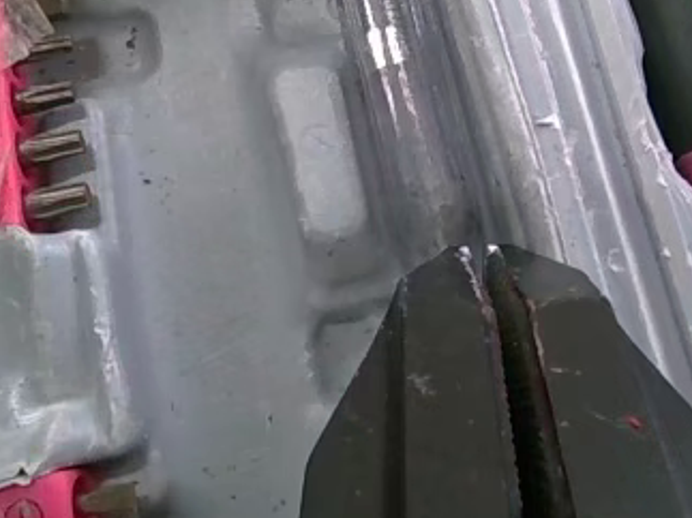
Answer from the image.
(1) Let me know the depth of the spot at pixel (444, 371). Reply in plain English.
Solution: It's 6.9 centimetres away.
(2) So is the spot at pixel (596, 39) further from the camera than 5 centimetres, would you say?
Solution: yes
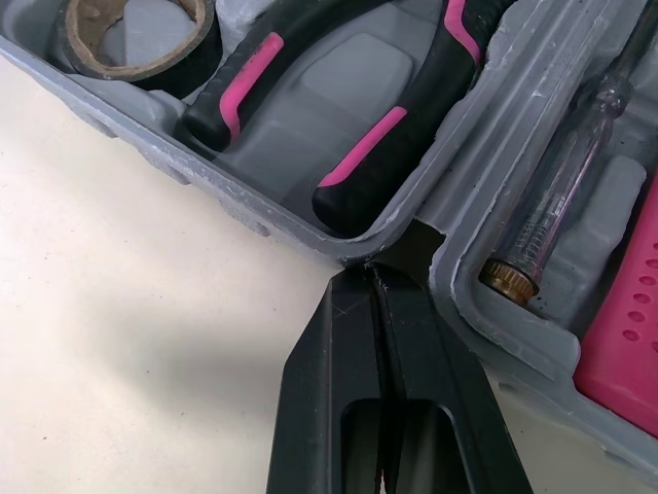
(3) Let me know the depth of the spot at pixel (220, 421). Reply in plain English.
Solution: It's 10.1 centimetres away.
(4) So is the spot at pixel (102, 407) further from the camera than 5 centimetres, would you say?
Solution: yes
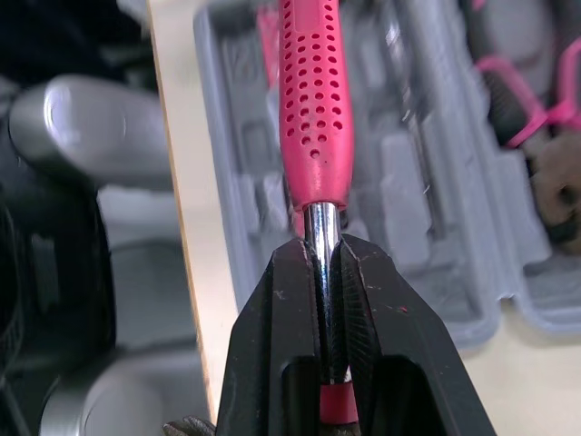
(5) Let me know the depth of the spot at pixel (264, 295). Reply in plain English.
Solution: It's 7.3 centimetres away.
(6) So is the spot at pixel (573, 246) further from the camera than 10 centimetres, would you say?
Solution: yes
